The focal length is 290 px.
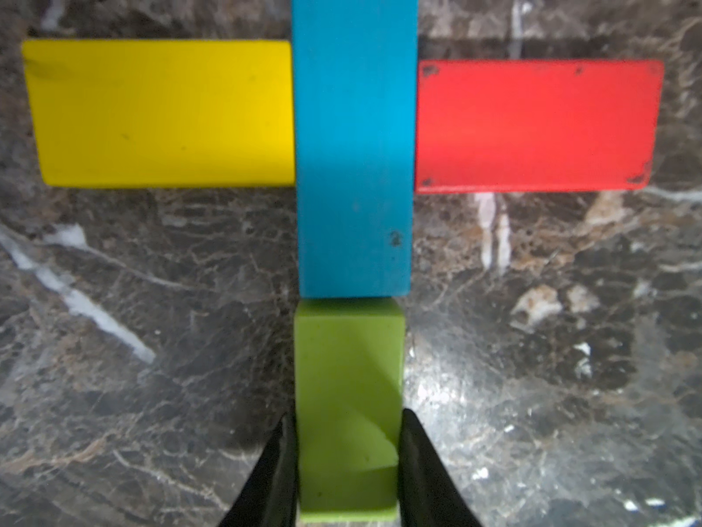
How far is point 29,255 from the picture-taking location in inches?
3.30

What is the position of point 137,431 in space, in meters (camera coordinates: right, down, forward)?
(-0.070, 0.052, 0.096)

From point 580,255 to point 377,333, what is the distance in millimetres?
70

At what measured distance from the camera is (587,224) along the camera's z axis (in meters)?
0.09

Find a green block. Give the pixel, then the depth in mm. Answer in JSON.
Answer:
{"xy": [349, 347], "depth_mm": 81}

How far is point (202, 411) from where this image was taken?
9.6 cm

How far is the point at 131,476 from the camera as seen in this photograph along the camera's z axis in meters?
0.10

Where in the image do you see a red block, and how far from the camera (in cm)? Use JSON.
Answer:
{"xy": [534, 125], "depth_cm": 7.3}

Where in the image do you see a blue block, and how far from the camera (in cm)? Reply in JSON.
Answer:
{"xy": [354, 150], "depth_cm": 7.1}

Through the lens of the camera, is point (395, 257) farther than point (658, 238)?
No

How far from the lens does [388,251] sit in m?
0.08

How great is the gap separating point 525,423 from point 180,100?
138 millimetres

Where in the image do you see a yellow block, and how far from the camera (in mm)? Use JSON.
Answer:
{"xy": [161, 114], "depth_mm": 66}

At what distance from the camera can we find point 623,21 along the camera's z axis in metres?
0.08

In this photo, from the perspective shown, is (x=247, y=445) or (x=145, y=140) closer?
(x=145, y=140)

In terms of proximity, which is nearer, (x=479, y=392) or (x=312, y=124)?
(x=312, y=124)

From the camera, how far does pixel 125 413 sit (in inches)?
3.72

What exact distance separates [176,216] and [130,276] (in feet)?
0.07

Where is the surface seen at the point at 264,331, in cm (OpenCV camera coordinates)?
(-2.7, 2.0, 9.3)

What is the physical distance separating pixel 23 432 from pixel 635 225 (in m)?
0.20

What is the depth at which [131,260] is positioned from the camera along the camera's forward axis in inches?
3.39
